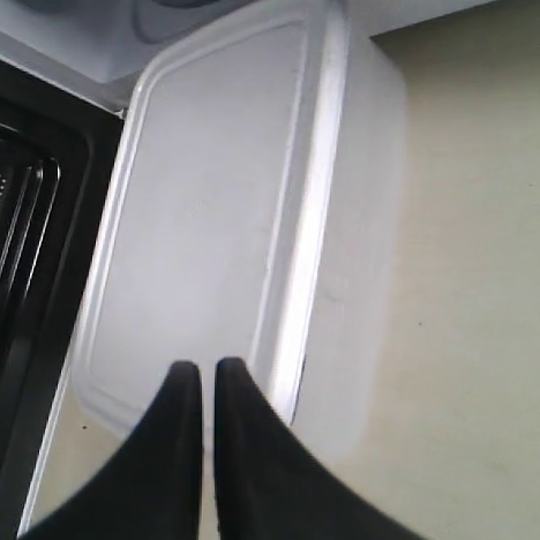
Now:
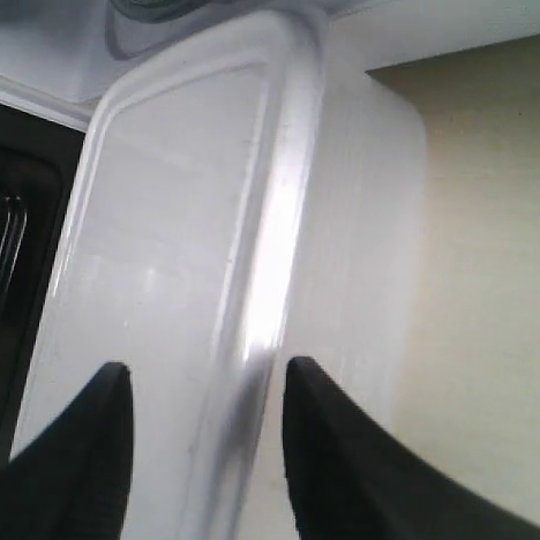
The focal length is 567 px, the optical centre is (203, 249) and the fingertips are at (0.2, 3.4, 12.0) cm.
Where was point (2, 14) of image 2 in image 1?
[54, 7]
